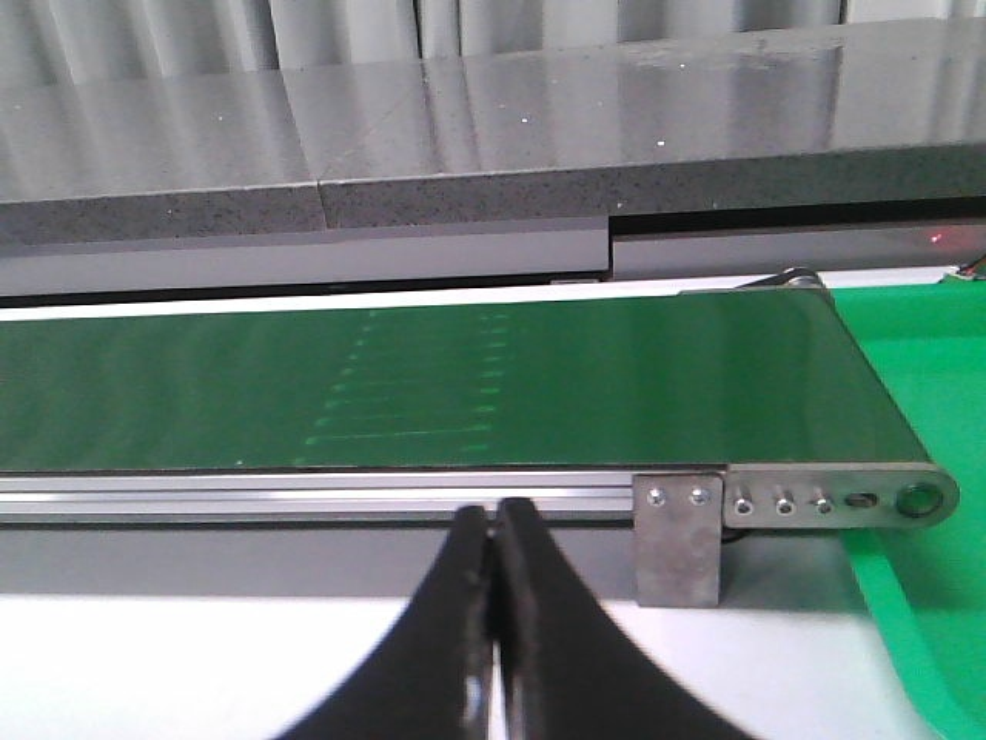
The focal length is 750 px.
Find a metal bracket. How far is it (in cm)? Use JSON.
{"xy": [675, 504], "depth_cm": 28.8}
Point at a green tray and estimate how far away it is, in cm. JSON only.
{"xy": [918, 332], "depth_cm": 46.5}
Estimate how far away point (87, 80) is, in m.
1.19
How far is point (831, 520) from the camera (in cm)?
27.8
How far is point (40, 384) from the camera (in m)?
0.39
